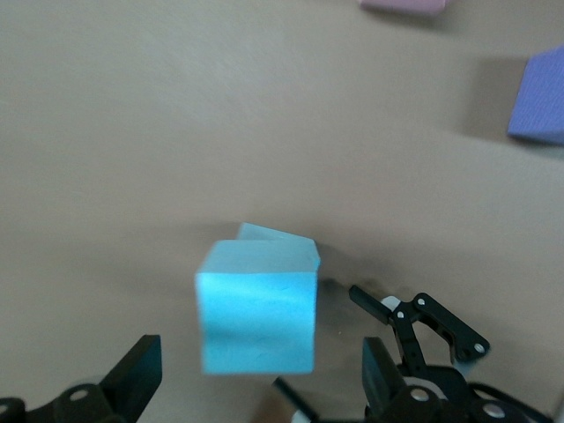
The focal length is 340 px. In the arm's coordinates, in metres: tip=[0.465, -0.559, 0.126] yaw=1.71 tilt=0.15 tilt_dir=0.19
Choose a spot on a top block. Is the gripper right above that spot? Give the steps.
Top block: pixel (257, 317)
Spot straight below the gripper: (264, 331)
Offset right in the picture ≈ -0.004 m
Offset up in the picture ≈ 0.008 m
Picture right, in the arm's axes = (cos(yaw), sin(yaw)) = (cos(1.71), sin(1.71)) = (-0.139, 0.990)
Picture up, in the arm's axes = (-sin(yaw), cos(yaw)) = (-0.990, -0.139)
Move = offset right × picture right + offset up × picture up = -0.004 × (-0.139, 0.990) + 0.008 × (-0.990, -0.139) = (-0.007, -0.005) m
New position = tip + move = (0.465, -0.559) + (-0.007, -0.005) = (0.458, -0.564) m
Distance to move = √((-0.007)² + (-0.005)²) = 0.009 m
Lined up (within 0.02 m)? 0.009 < 0.02, so yes
